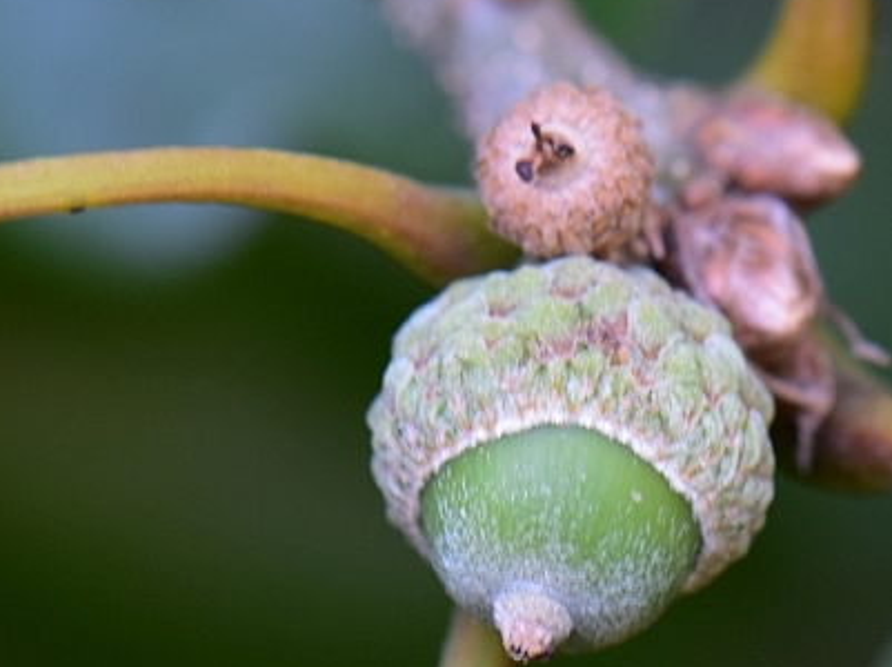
distance from camera to the green acorn at pixel (570, 448)?
~3.6 inches
distance from camera to the spot at (477, 61)?
~4.4 inches
distance from camera to the spot at (784, 325)?
~3.9 inches
distance from camera to the spot at (468, 210)?
~3.9 inches
distance from camera to the spot at (586, 196)?
~3.8 inches
So how far is the spot at (477, 61) from the green acorn at pixel (570, 448)?
~1.1 inches
The spot at (586, 196) to the spot at (784, 325), how far?
~0.4 inches
